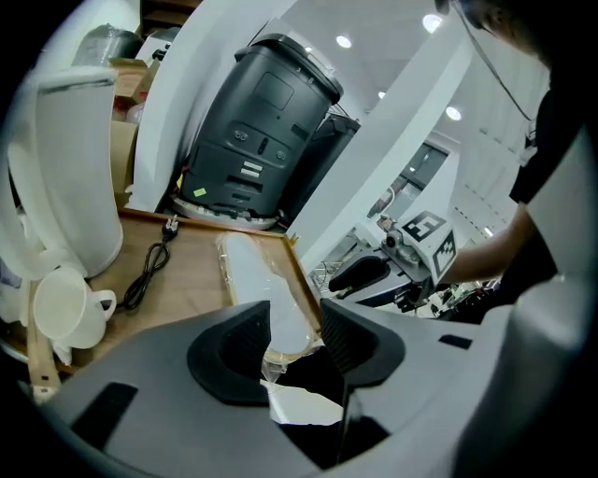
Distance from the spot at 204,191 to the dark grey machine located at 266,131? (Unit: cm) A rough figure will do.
43 cm

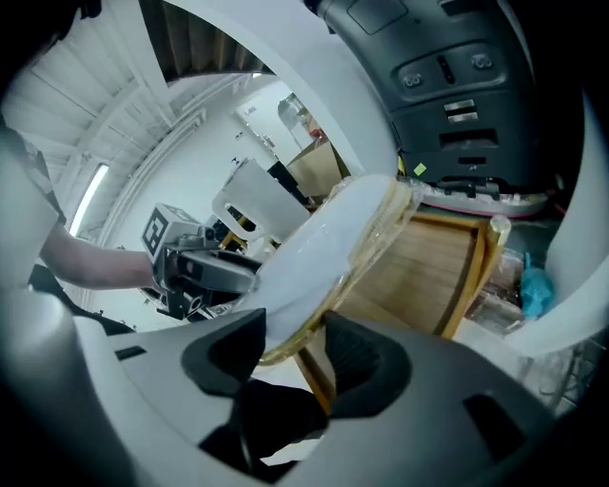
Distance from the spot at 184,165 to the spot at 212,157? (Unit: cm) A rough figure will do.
60 cm

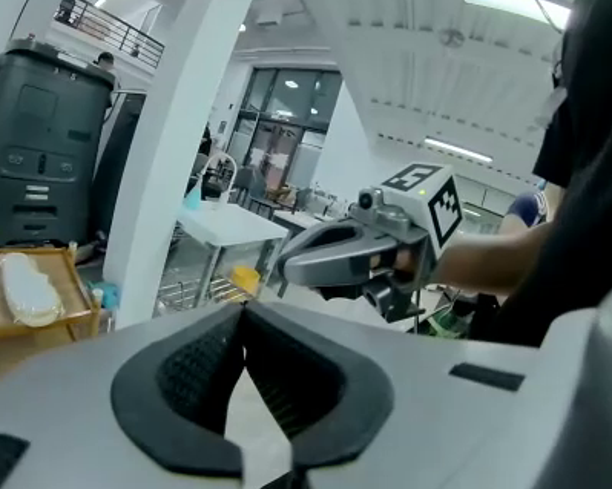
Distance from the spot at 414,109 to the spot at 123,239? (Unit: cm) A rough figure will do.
427 cm

